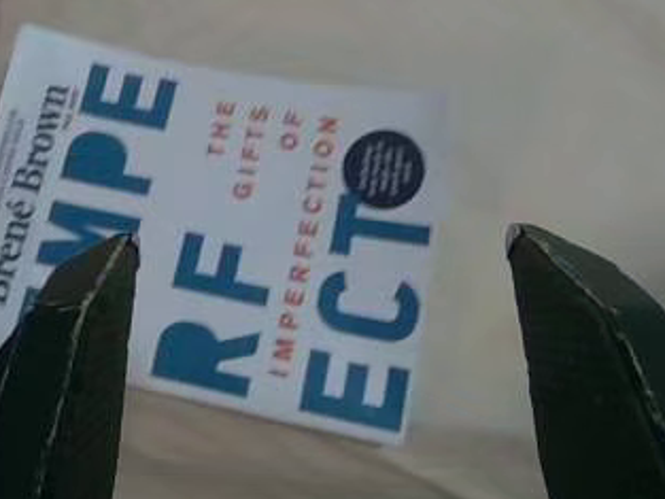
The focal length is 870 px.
[INFO] sensor-to-book located at x=205, y=260 distance: 34.4 centimeters
[INFO] the surface at x=408, y=124 depth (from camera): 36.2 centimeters
[INFO] the surface at x=574, y=126 camera range: 40.6 centimeters
